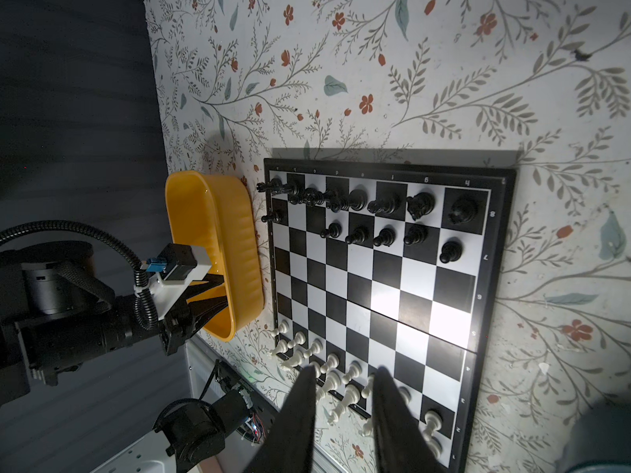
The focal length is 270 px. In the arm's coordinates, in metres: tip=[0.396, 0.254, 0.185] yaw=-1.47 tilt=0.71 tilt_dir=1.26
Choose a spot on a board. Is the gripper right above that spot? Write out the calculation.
Board: pixel (394, 309)
Spot straight below the gripper: (461, 263)
Error right in the image ≈ -0.060 m
Error up in the image ≈ -0.058 m
Image right, in the arm's axes = (cos(yaw), sin(yaw)) = (cos(-1.47), sin(-1.47)) = (0.101, -0.995)
Image up, in the arm's axes = (-sin(yaw), cos(yaw)) = (0.995, 0.101)
Move = error right × image right + error up × image up = -0.060 × (0.101, -0.995) + (-0.058) × (0.995, 0.101) = (-0.064, 0.054) m
New position = tip + move = (0.396, 0.254) + (-0.064, 0.054) = (0.332, 0.308) m
Distance to move = √((-0.064)² + 0.054²) = 0.084 m
Lined up (within 0.02 m)? 0.084 ≥ 0.02, so no
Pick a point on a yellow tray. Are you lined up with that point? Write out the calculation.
Yellow tray: pixel (225, 215)
Spot straight below the gripper: (461, 263)
Error right in the image ≈ -0.298 m
Error up in the image ≈ 0.013 m
Image right, in the arm's axes = (cos(yaw), sin(yaw)) = (cos(-1.47), sin(-1.47)) = (0.101, -0.995)
Image up, in the arm's axes = (-sin(yaw), cos(yaw)) = (0.995, 0.101)
Move = error right × image right + error up × image up = -0.298 × (0.101, -0.995) + 0.013 × (0.995, 0.101) = (-0.017, 0.298) m
New position = tip + move = (0.396, 0.254) + (-0.017, 0.298) = (0.379, 0.552) m
Distance to move = √((-0.017)² + 0.298²) = 0.298 m
Lined up (within 0.02 m)? 0.298 ≥ 0.02, so no
